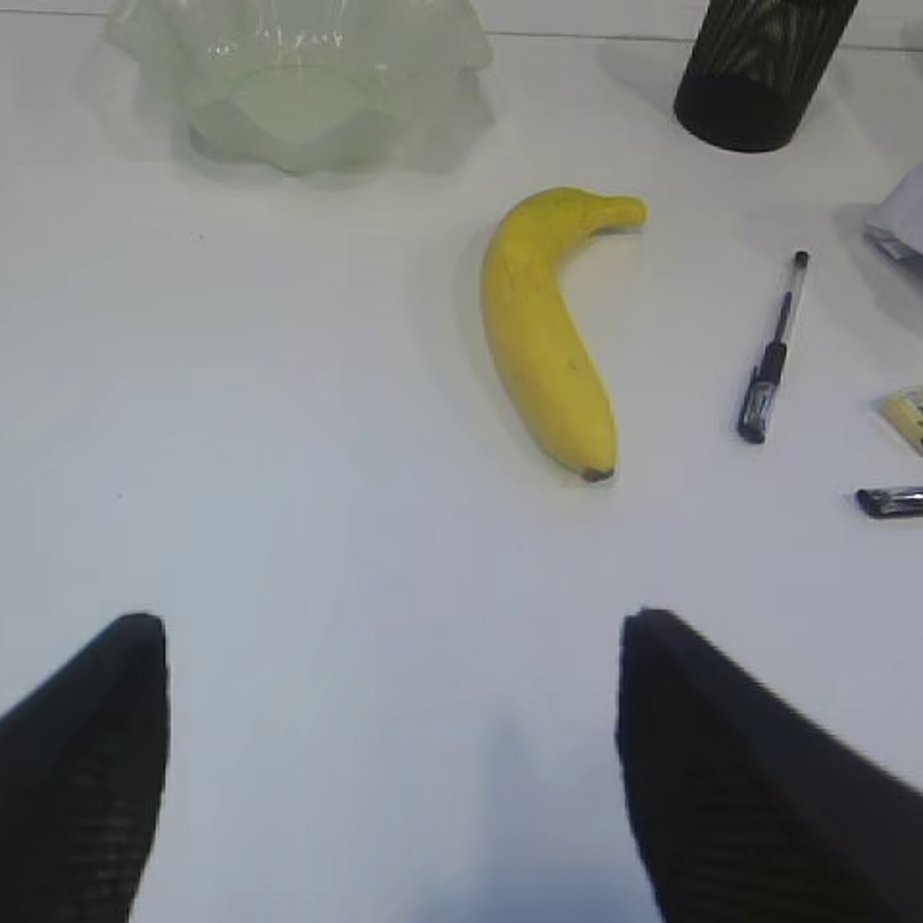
Measured along the approach axis, the fingertips are short of the banana at (547,333) by 32.5 centimeters.
Taken left-right from the claw, the banana at (547,333) is located 7.5 centimeters to the right.
